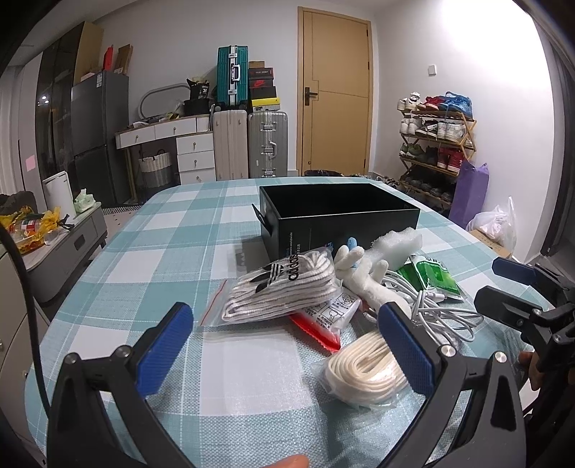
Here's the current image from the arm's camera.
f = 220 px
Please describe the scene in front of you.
A table with a pale blue and white checked cover holds a black bin, with a pile of packets, a white plush toy, a white cable and other items in front of it. Behind the table are suitcases, a closed wooden door and a rack full of shoes. Black robotic parts with blue pads reach in from the edges of the view.
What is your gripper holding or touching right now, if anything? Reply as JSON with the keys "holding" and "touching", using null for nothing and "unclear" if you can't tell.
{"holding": null, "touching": "unclear"}
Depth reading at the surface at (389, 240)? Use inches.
Approximately 8.5 inches.
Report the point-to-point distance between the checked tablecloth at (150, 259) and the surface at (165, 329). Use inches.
Approximately 8.9 inches.
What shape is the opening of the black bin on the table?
The opening of the black bin is rectangular.
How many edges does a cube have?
A cube has 12 edges.
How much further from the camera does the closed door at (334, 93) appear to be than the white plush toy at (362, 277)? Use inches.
Approximately 75.4 inches.
